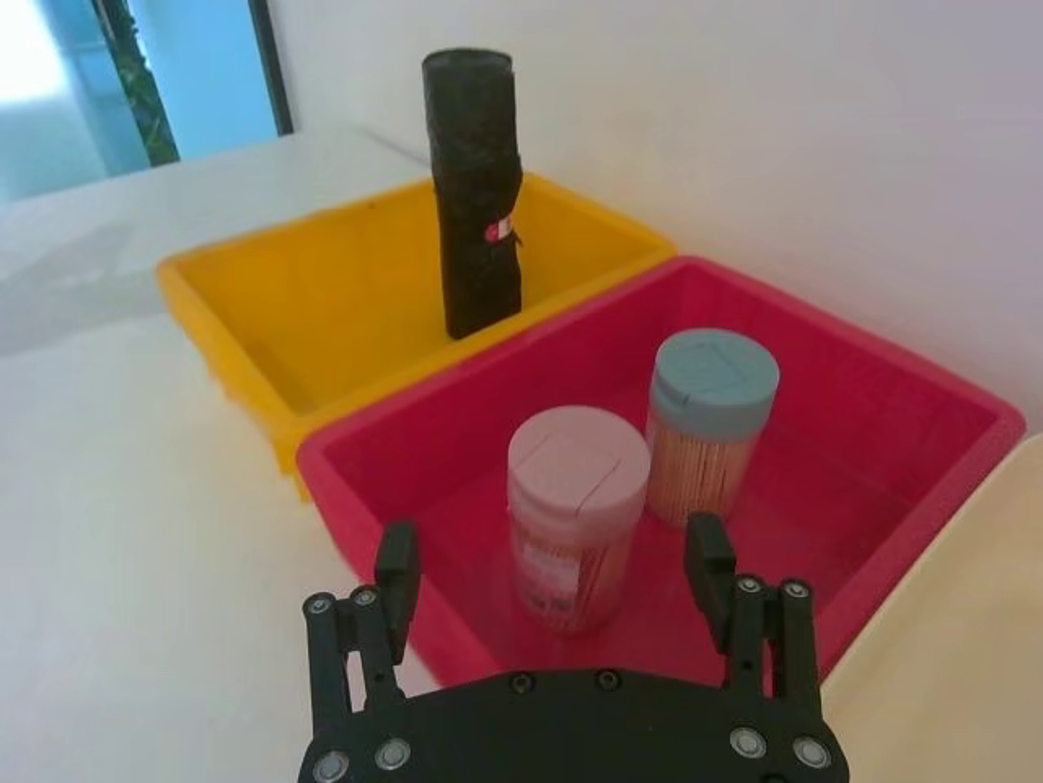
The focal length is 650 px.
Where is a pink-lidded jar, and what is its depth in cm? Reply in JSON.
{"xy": [553, 557], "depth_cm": 22.7}
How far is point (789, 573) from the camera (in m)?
0.284
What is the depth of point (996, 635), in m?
0.264
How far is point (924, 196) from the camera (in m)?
0.319
